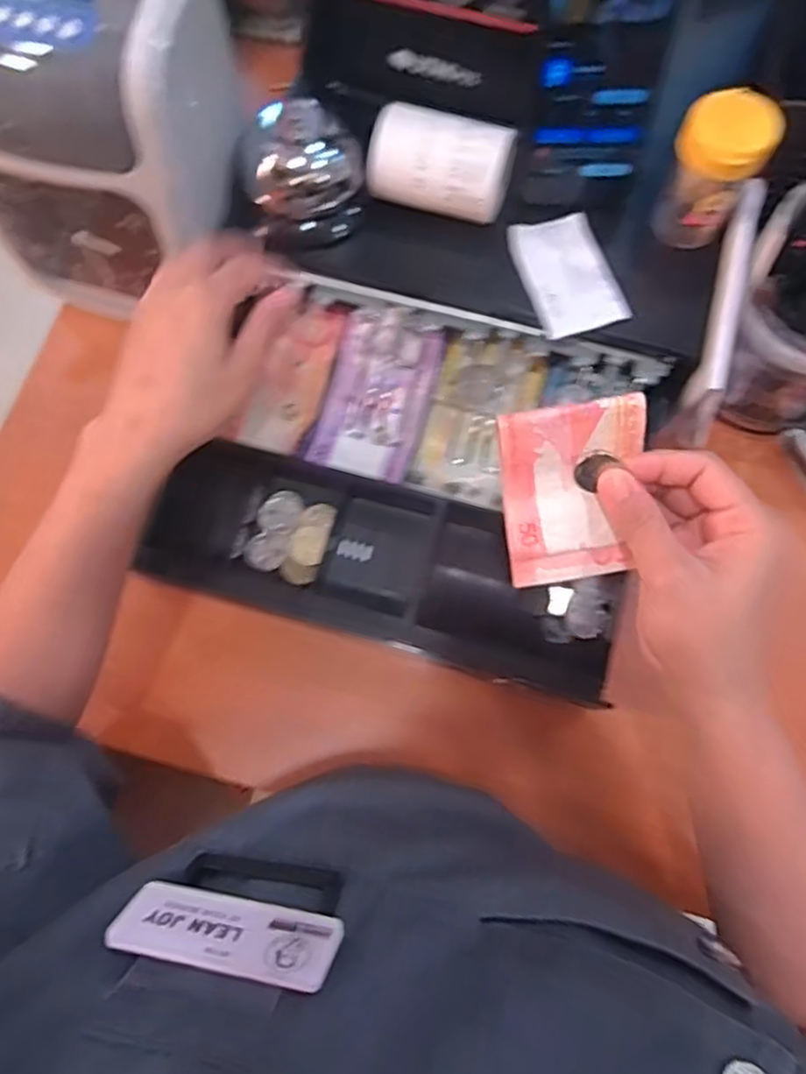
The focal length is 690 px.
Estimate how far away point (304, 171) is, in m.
0.431
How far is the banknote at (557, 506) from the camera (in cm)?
31.7
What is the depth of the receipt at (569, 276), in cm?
44.4
